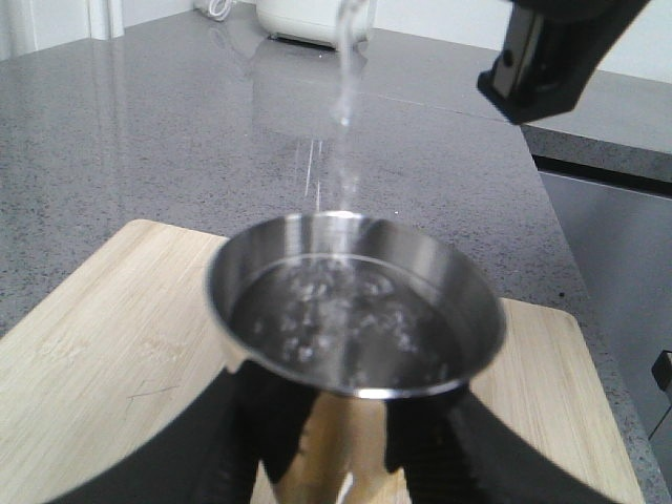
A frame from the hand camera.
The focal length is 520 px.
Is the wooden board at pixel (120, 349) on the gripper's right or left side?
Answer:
Left
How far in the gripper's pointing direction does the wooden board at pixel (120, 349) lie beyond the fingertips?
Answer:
~10.6 cm
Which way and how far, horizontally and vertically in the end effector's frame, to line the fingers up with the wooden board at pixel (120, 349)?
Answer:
Left 9.6 cm, down 6.1 cm
